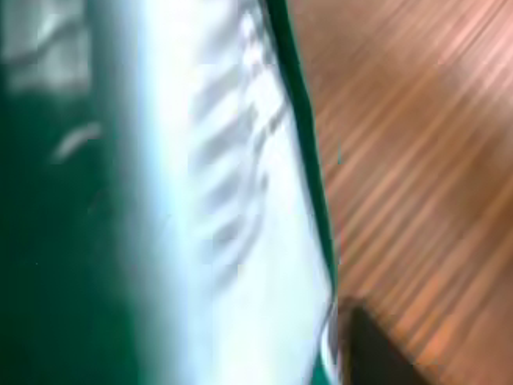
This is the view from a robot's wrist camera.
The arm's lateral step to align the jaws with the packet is 32 mm left.
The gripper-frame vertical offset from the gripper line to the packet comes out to 9 mm up.
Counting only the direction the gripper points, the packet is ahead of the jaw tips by 70 mm.
